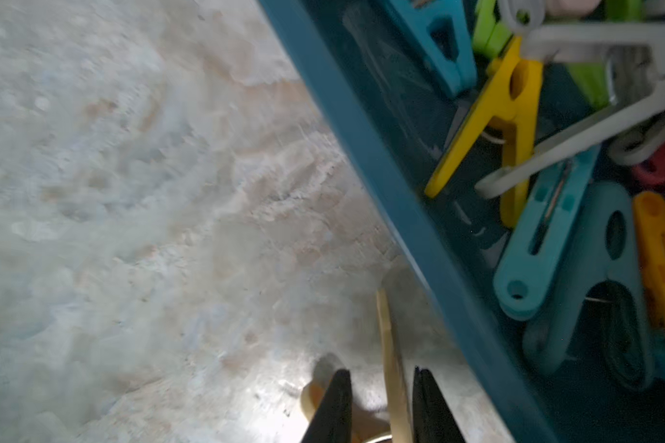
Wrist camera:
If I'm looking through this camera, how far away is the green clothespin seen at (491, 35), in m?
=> About 0.103 meters.
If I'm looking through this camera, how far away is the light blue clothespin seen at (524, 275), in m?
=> About 0.093 meters.
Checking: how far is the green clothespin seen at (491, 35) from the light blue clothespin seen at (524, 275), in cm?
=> About 7.0 centimeters.
